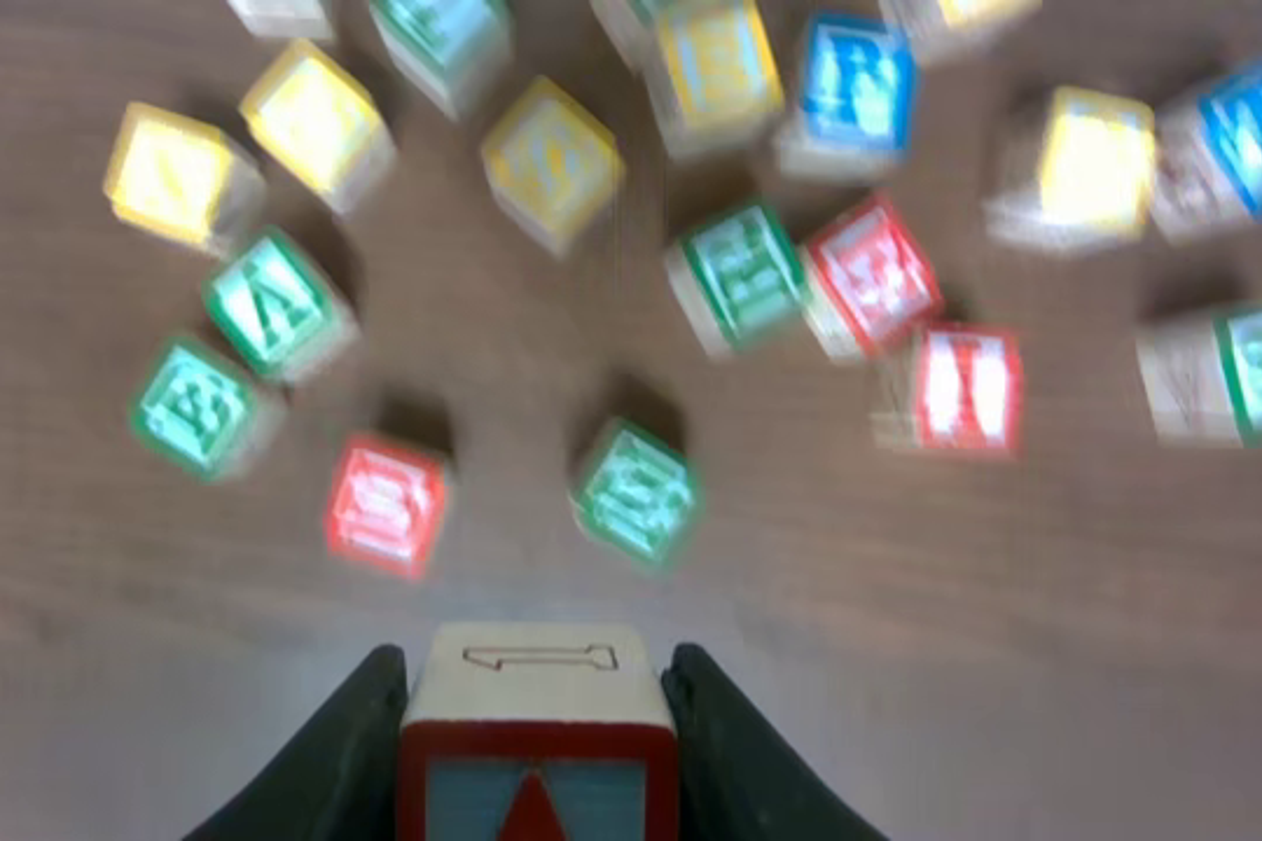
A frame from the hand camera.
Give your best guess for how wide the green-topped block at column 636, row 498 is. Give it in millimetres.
Around 35 mm
